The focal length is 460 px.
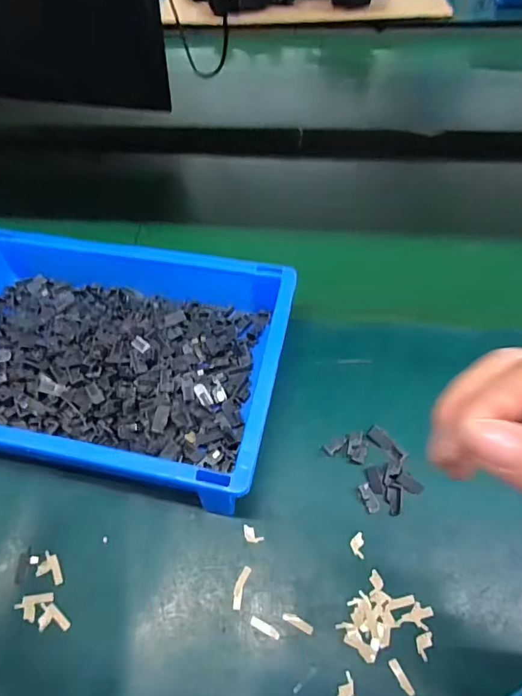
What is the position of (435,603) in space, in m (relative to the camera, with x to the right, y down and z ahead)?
(0.124, 0.183, 0.322)

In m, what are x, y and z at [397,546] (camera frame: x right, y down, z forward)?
(0.102, 0.151, 0.341)

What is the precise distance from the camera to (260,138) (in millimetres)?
679

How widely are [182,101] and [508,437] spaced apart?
0.954 meters

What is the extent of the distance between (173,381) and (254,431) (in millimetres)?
102

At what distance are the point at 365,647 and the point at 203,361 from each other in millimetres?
249

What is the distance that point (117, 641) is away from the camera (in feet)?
1.021

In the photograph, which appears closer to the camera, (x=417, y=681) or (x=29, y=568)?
(x=417, y=681)

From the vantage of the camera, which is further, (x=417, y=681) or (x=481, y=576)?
(x=481, y=576)

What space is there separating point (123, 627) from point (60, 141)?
34.00 inches

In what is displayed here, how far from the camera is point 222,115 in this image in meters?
0.954

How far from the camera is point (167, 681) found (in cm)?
29.7

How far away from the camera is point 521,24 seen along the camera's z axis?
2.946ft

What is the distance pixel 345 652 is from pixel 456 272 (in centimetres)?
47.1

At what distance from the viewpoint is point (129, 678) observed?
0.300m

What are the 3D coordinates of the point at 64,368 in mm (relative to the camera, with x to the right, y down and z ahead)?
(-168, 19, 390)

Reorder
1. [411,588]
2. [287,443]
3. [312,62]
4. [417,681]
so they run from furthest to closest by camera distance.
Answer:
[312,62] → [287,443] → [411,588] → [417,681]

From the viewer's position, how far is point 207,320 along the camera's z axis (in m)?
0.437

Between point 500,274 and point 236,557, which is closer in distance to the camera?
point 236,557

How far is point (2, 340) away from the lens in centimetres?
42.4

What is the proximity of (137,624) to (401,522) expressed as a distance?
0.208m

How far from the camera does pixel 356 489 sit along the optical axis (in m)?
0.362

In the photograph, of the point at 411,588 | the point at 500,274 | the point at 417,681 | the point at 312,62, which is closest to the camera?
the point at 417,681
